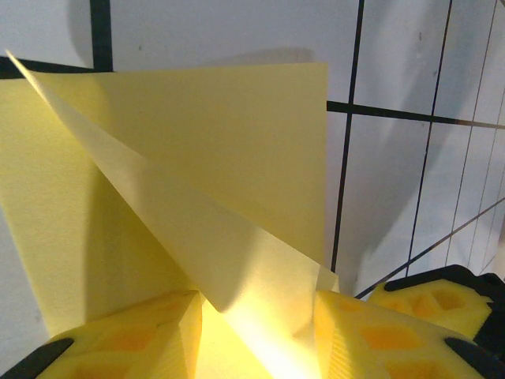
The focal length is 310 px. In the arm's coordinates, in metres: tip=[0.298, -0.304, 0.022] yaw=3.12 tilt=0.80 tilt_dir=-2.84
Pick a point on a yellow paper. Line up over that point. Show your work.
Yellow paper: pixel (253, 276)
Where the gripper would land: (255, 305)
Offset right in the picture ≈ -0.002 m
Offset up in the picture ≈ 0.011 m
Picture right, in the arm's axes = (cos(yaw), sin(yaw)) = (cos(3.12), sin(3.12)) = (-1.000, 0.022)
Picture up, in the arm's axes = (-sin(yaw), cos(yaw)) = (-0.022, -1.000)
Move = offset right * picture right + offset up * picture up = -0.002 * (-1.000, 0.022) + 0.011 * (-0.022, -1.000) = (0.002, -0.011) m
Goal = tip + move = (0.298, -0.304) + (0.002, -0.011) = (0.300, -0.315) m
Distance to move = sqrt(0.002^2 + (-0.011)^2) = 0.011 m
Lined up to begin with (within 0.02 m)? 0.011 < 0.02, so yes
